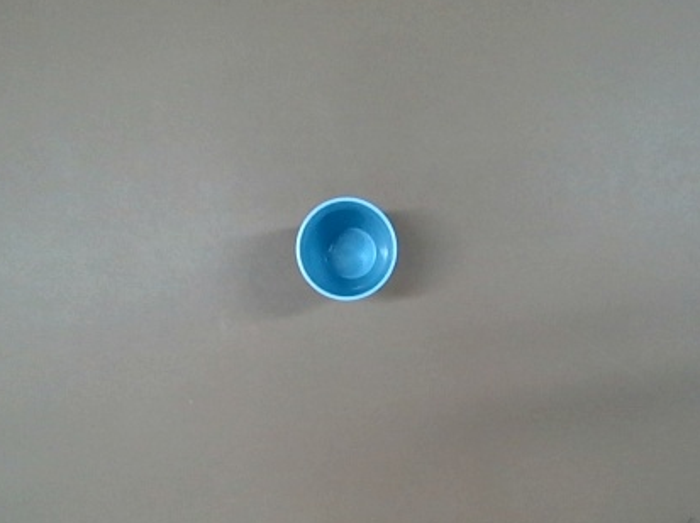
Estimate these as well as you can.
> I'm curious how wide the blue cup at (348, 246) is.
about 8.0cm
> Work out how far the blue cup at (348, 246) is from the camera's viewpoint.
about 56.8cm
